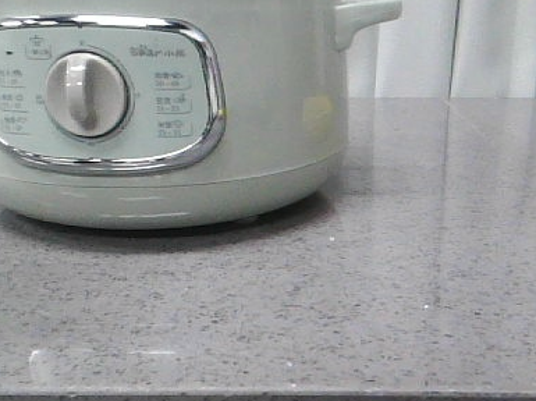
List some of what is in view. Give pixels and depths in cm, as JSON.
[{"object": "white curtain", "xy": [465, 27], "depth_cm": 80.1}]
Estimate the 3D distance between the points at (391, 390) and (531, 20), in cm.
71.0
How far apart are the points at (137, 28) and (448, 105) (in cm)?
58.0
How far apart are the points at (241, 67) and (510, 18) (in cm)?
58.3
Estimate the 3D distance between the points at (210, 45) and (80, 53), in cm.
6.2
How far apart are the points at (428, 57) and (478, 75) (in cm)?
6.6
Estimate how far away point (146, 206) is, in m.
0.35
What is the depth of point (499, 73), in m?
0.83
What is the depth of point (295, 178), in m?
0.39
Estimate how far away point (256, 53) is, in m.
0.35
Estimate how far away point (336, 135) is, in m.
0.41
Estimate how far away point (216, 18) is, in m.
0.33
